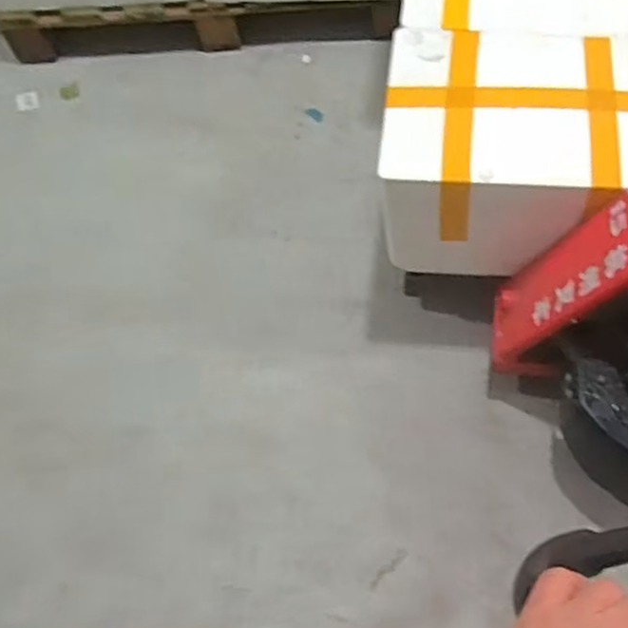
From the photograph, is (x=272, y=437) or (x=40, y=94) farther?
(x=40, y=94)

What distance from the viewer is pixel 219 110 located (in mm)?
1890

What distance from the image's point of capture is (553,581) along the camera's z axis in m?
0.337

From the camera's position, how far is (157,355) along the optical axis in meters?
1.534

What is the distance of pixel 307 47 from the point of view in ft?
6.518

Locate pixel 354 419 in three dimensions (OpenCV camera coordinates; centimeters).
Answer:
(8.9, 21.4, 144.3)

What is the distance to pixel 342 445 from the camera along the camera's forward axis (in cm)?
142.6

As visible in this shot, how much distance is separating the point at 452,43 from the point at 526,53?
137 mm

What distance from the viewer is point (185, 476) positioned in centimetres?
141.9

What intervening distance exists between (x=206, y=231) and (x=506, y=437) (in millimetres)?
814

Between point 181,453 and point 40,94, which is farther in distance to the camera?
point 40,94

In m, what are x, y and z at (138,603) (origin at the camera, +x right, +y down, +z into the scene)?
(-0.299, 0.520, 1.353)

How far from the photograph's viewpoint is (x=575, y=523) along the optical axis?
4.243 feet

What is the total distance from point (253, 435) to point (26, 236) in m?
0.808

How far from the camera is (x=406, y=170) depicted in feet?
3.936

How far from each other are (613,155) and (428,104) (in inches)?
13.05

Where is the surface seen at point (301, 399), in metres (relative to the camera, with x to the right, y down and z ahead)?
(-0.015, 0.172, 1.449)

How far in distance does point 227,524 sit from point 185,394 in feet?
0.864

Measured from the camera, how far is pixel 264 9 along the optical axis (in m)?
1.906

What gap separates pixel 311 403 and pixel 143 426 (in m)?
0.312
